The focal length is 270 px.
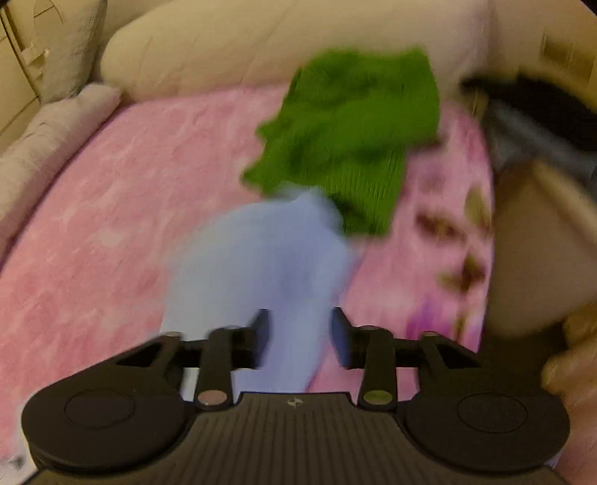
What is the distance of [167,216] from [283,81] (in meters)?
0.308

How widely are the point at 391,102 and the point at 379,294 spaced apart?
20.6 centimetres

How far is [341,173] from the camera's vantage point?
0.253m

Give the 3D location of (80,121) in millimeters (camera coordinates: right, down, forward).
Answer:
(-588, -359, 522)

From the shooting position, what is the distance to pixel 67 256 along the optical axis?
1.189 ft

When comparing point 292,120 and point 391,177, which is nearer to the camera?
point 391,177

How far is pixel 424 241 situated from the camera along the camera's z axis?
243mm

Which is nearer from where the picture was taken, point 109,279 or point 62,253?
point 109,279

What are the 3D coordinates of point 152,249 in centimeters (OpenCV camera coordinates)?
(-18.2, -0.4, 32.2)

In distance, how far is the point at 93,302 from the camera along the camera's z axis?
0.995ft

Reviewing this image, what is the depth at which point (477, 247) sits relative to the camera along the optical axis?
0.752 ft

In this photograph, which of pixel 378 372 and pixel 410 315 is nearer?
pixel 378 372

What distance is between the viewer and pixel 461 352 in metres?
0.072

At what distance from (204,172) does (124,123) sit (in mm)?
424

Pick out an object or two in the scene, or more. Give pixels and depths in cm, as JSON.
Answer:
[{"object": "pink rose-print blanket", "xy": [93, 231], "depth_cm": 37.6}, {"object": "fuzzy green knitted garment", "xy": [350, 131], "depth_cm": 26.4}]

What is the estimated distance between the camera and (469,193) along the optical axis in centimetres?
25.6

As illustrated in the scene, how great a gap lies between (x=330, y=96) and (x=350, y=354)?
0.315 m

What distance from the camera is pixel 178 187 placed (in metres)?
0.368
